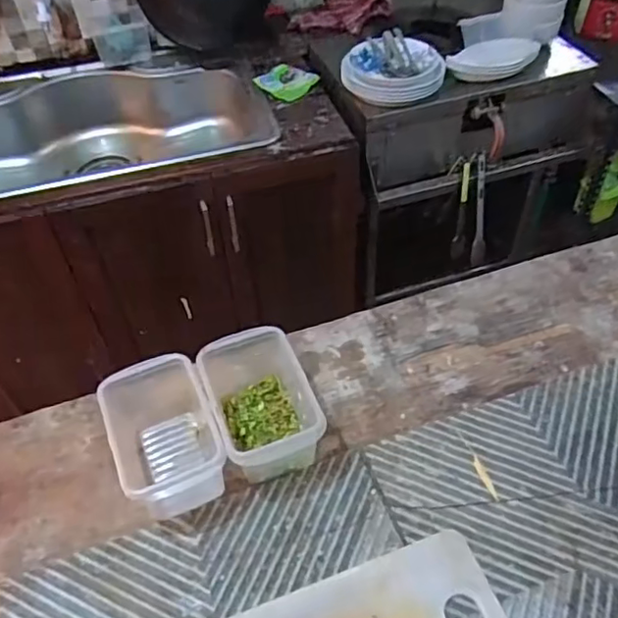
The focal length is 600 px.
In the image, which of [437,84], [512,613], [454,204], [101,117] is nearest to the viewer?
[512,613]

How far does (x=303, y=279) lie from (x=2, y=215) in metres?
0.667

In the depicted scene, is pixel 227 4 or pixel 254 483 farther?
pixel 227 4

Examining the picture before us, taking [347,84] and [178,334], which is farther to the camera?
[178,334]

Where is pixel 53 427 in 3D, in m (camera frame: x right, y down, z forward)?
(-0.311, 0.144, 0.730)

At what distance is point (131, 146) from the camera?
1.640 metres

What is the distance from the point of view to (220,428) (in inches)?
24.33

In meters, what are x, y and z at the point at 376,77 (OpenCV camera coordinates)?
(0.147, -0.508, 1.314)

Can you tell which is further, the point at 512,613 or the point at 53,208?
the point at 53,208

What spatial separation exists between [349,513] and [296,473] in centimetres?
7.3

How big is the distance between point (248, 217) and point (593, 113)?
2.745 ft

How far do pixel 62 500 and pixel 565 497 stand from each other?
0.552m

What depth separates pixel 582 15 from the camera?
1.502m

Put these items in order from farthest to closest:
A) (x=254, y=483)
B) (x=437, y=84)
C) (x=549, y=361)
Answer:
(x=437, y=84) → (x=549, y=361) → (x=254, y=483)

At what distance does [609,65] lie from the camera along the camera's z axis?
1487mm

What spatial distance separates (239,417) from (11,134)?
3.989 ft

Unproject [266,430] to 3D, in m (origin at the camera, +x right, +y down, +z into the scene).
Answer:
(-0.050, 0.142, 0.701)

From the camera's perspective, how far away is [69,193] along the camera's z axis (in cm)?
119.0

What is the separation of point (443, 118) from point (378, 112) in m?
0.155

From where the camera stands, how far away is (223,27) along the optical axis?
1.403 m

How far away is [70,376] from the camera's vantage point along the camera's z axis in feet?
4.729

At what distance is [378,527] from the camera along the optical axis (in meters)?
0.631

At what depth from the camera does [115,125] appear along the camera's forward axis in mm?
1585
